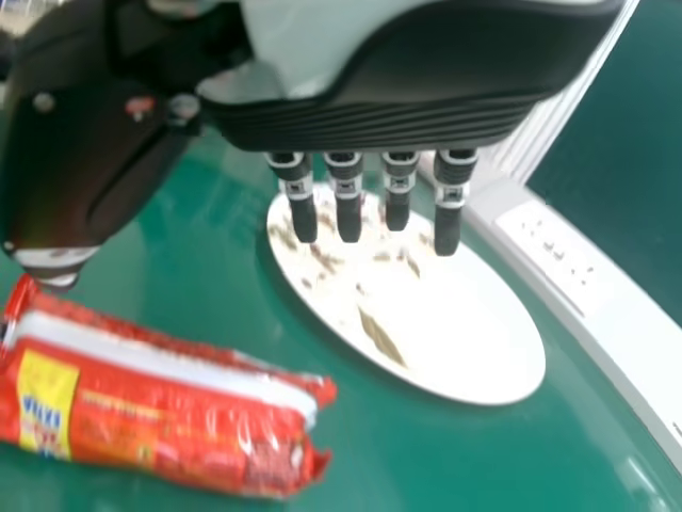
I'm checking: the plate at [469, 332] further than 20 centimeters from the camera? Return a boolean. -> True
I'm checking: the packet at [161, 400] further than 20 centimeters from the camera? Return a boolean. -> False
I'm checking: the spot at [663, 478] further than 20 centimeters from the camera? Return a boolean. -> True
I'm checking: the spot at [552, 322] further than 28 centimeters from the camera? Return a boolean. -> True
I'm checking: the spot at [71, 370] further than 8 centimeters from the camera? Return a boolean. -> True
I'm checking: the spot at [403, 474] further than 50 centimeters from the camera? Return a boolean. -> False
